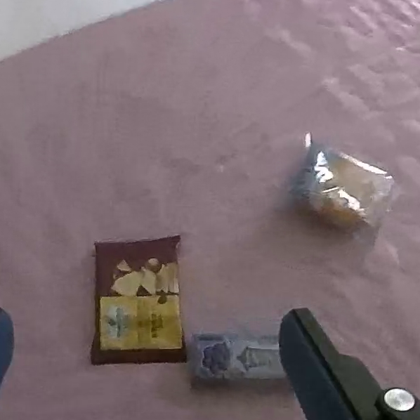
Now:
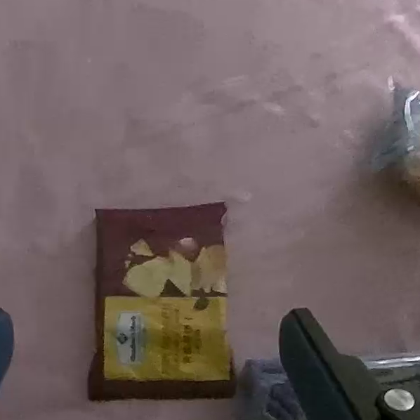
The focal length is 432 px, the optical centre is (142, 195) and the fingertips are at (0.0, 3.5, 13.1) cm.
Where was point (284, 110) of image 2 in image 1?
[226, 169]
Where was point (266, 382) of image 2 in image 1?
[201, 346]
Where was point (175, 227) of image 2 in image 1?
[145, 252]
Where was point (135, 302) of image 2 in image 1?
[119, 299]
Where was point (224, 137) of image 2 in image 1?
[182, 191]
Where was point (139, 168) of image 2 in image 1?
[123, 214]
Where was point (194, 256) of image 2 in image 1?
[157, 270]
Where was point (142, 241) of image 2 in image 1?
[124, 262]
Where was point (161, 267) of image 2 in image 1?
[136, 277]
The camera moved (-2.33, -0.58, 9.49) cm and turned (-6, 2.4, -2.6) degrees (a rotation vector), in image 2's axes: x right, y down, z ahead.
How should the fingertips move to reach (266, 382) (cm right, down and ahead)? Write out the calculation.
Match in image 1: (201, 346)
Lens distortion: too large to triangulate
Depth ≈ 13.4 cm
Right of the camera ≈ 4.2 cm
Down from the camera ≈ 6.4 cm
From the fingertips = (right, down, depth) - fingertips = (4.2, 6.4, 13.4) - (0.0, 3.5, 13.1) = (4.2, 2.9, 0.3) cm
If I closed now, would that point be between the fingertips? no
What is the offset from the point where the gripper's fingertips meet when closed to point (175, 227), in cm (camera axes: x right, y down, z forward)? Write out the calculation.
Match in image 1: (145, 252)
Lens distortion: small
With the camera's turn undone = (145, 252) rotated by (6, -2.4, 2.6) degrees = (125, 206)
Parallax in x = 125 - 175 = -50 px
Pixels from centre = 125 - 142 = -17 px
Depth = (focal length · move right - pixels from centre · move ahead) / parallax = (432 · (-2.33) - (-17) · 9.49) / (-50) = (-1006.56 - (-161.33)) / (-50) = -845.23 / (-50) = 16.9 cm
Right of the camera = (x - centre x) · depth / focal length = (175 - 142) · 16.9 / 432 = 1.3 cm
Down from the camera = (y - centre y) · depth / focal length = (227 - 195) · 16.9 / 432 = 1.3 cm
From the fingertips = (right, down, depth) - fingertips = (1.3, 1.3, 16.9) - (0.0, 3.5, 13.1) = (1.3, -2.2, 3.8) cm
If I closed now, would that point be between the fingertips? no
